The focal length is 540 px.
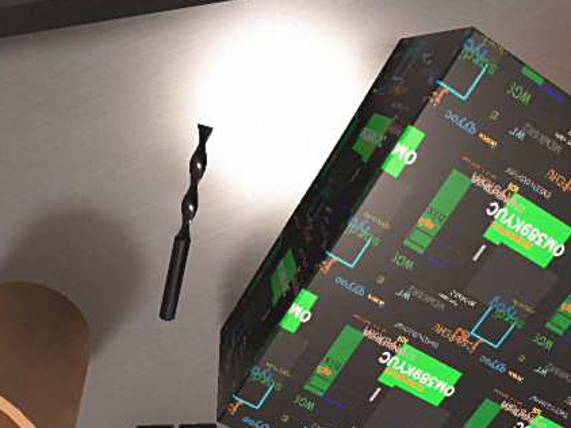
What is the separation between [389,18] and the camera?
19.2 centimetres

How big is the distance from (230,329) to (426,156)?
0.10 metres

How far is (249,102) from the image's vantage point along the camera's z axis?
0.637ft

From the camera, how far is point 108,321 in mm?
211

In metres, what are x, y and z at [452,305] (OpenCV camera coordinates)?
(0.048, 0.026, 0.155)

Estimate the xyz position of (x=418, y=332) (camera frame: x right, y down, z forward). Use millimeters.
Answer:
(39, 35, 156)

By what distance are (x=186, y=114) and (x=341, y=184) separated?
6.5 centimetres

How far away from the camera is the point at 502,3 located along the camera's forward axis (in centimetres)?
19.4

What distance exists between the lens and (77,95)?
0.19m

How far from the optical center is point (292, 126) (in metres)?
0.20

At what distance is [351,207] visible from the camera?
5.82 inches

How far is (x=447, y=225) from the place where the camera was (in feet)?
0.48
